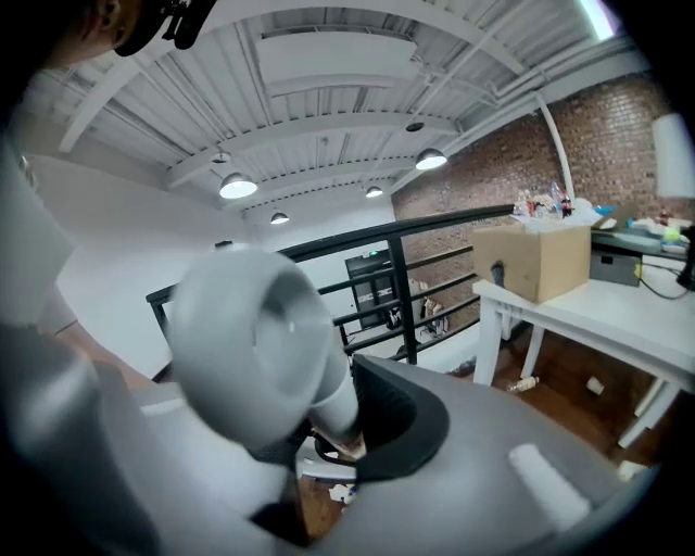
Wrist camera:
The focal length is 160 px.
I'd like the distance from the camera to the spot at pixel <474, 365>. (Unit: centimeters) 85.0 centimeters.
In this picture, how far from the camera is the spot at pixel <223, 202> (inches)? 143.9 inches.
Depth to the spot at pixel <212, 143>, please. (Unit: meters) 1.745 meters.
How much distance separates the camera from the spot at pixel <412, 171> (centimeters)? 425.0 centimeters.
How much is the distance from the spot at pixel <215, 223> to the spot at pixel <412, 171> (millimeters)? 5586 millimeters.
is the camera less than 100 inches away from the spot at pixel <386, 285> No.
